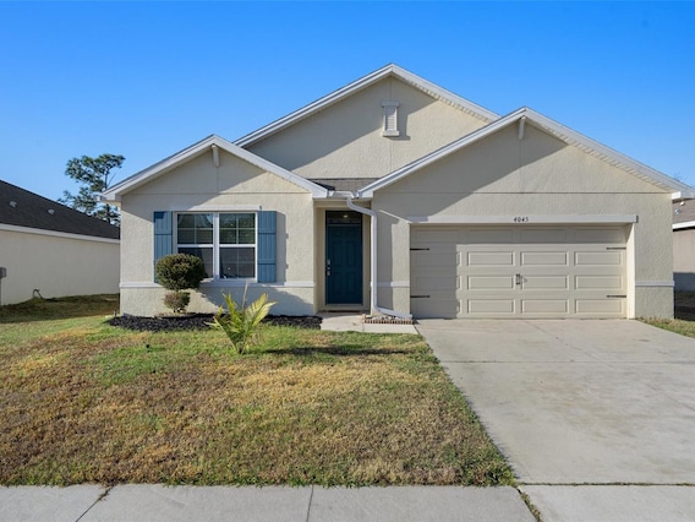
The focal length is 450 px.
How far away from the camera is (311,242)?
10.6 meters

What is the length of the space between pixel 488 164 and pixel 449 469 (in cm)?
849

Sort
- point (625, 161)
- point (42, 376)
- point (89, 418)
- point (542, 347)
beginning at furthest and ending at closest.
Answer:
point (625, 161)
point (542, 347)
point (42, 376)
point (89, 418)

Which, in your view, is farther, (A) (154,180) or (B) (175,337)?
(A) (154,180)

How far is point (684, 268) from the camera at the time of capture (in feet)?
59.1

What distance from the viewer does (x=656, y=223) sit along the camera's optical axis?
34.1 feet

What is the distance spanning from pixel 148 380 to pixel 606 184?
10262mm

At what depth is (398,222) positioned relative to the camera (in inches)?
415

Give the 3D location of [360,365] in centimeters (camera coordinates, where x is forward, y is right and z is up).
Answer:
(630, 18, -145)

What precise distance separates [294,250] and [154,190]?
11.7 ft

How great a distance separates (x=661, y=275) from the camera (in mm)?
10422

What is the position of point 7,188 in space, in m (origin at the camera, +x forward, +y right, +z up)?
(17.91, -13.30, 2.86)

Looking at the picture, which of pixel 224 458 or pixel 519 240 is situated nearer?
pixel 224 458

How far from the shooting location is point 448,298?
35.3 feet

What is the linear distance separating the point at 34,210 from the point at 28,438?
16.5 meters

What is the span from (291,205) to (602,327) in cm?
731

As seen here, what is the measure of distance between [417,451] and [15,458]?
3.27 metres

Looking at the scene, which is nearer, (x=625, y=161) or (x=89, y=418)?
(x=89, y=418)

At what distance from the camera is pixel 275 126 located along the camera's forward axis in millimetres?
12490

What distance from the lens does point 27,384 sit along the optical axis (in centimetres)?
561

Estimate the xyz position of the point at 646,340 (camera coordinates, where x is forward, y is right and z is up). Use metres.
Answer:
(8.33, 5.54, -1.46)

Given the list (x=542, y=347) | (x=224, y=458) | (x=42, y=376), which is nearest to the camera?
(x=224, y=458)

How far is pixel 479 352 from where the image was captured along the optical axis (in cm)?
738
